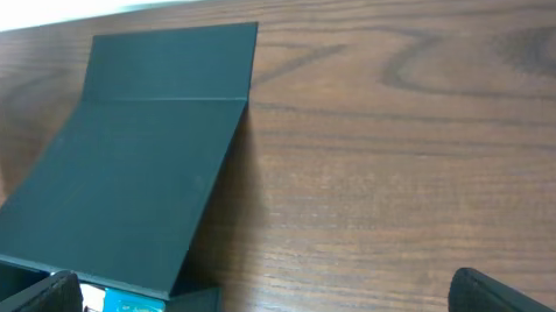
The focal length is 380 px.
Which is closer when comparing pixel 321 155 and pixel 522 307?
pixel 522 307

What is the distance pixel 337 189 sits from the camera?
0.305 m

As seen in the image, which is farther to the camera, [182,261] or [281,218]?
[281,218]

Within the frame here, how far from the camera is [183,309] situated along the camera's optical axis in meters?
0.263

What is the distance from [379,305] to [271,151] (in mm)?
147

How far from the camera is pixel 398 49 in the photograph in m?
0.313

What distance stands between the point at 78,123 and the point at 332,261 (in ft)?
0.932

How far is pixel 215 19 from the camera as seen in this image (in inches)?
14.80

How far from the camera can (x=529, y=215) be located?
262 mm

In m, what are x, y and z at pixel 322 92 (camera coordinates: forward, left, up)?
(0.325, -0.037, 0.054)

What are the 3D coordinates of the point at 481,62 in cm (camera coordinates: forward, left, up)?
(29.1, -15.3, 7.1)

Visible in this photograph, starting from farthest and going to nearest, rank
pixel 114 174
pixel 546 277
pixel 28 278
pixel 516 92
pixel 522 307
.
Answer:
pixel 28 278, pixel 114 174, pixel 516 92, pixel 546 277, pixel 522 307

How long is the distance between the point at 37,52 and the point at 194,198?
322 mm

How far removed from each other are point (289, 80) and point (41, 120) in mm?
297

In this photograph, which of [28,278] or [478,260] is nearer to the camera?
[478,260]

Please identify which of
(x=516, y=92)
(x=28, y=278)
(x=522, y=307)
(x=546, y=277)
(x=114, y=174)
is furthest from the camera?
(x=28, y=278)

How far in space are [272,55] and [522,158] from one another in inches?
8.42

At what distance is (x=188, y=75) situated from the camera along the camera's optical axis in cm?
36.8

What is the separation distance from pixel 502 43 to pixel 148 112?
0.306m

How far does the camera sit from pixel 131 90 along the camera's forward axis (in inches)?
15.15

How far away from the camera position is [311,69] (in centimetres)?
33.3

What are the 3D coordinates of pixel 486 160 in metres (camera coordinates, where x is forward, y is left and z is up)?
(0.277, -0.149, -0.003)

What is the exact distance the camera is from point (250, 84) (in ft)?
1.138
